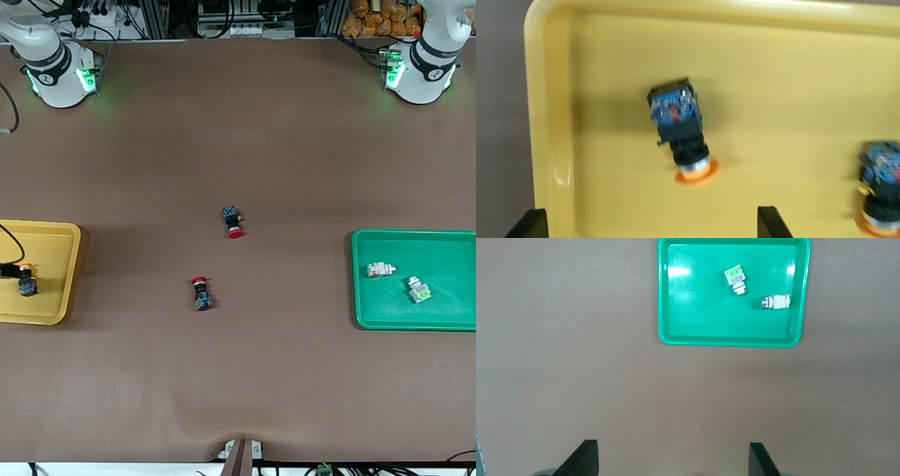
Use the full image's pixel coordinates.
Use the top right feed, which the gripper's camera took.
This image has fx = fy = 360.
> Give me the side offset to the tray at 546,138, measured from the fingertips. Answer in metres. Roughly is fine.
left: 0.09 metres
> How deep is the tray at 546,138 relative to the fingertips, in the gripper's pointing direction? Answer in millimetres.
124 millimetres
